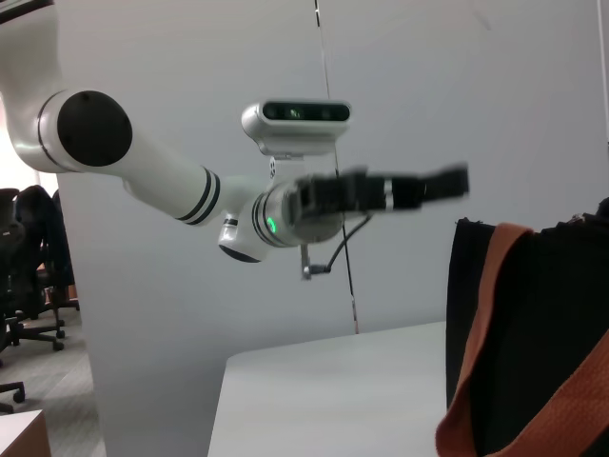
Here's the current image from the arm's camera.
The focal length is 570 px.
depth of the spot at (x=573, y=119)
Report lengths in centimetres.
I'd estimate 85.5 centimetres.
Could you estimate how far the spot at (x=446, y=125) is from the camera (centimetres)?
The depth is 84.8 centimetres.
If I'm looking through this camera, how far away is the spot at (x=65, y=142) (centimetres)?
It's 44.0 centimetres away.
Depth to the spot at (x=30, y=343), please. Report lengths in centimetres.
353.9 centimetres or so.
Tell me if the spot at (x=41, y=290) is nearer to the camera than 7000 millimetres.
yes
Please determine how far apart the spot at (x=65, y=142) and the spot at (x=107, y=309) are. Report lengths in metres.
Around 0.474 metres, point to point.
